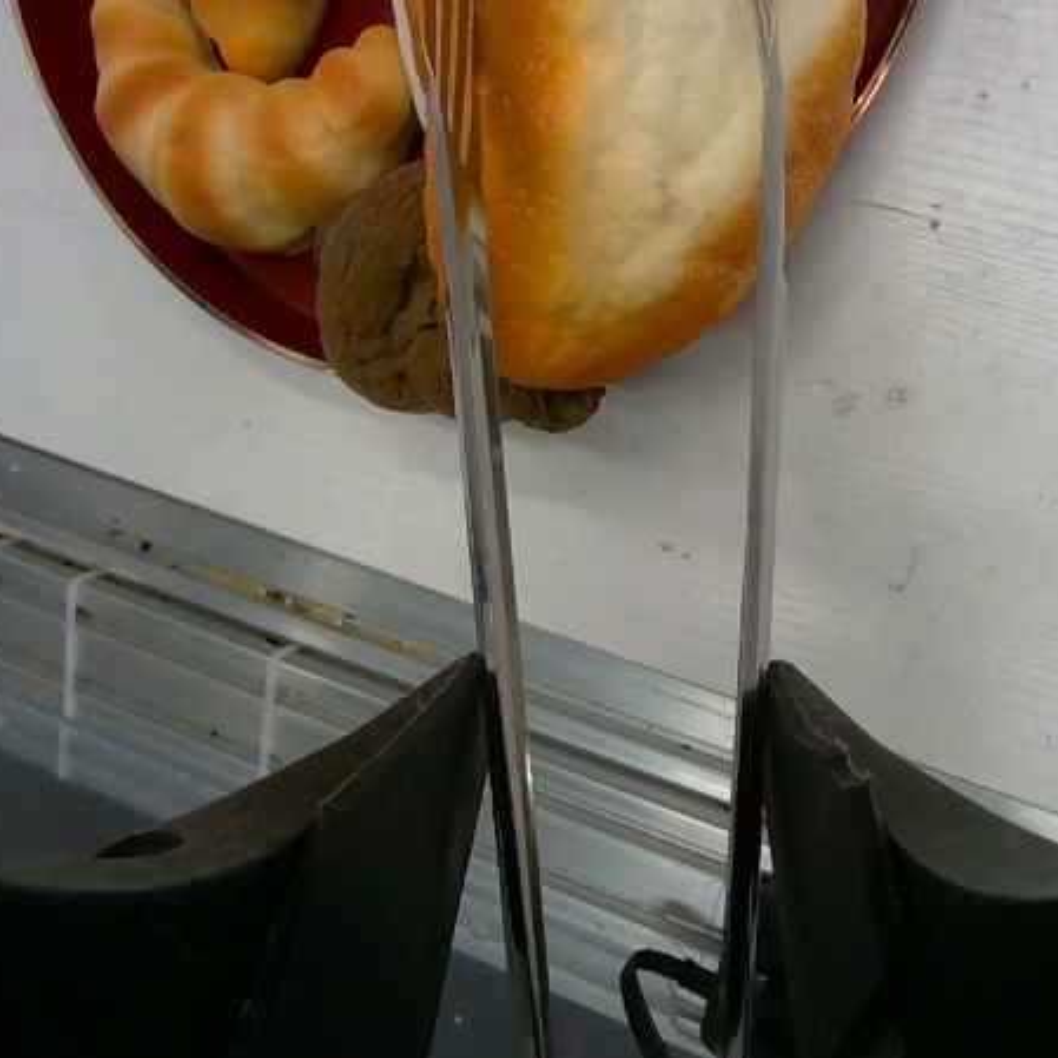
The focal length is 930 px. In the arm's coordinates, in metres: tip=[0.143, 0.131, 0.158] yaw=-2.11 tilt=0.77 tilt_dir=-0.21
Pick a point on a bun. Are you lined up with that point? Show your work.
Bun: at (250, 163)
Going straight down, the gripper lands at: (785, 554)
Gap right in the picture ≈ -0.154 m
Gap up in the picture ≈ 0.117 m
Picture right, in the arm's axes = (cos(yaw), sin(yaw)) = (cos(-2.11), sin(-2.11)) = (-0.513, -0.858)
Picture up, in the arm's axes = (-sin(yaw), cos(yaw)) = (0.858, -0.513)
Move = gap right × picture right + gap up × picture up = -0.154 × (-0.513, -0.858) + 0.117 × (0.858, -0.513) = (0.179, 0.072) m
Target = tip + move = (0.143, 0.131) + (0.179, 0.072) = (0.322, 0.203) m
Length of the move = √(0.179² + 0.072²) = 0.193 m
Lined up (within 0.02 m)? 0.193 ≥ 0.02, so no
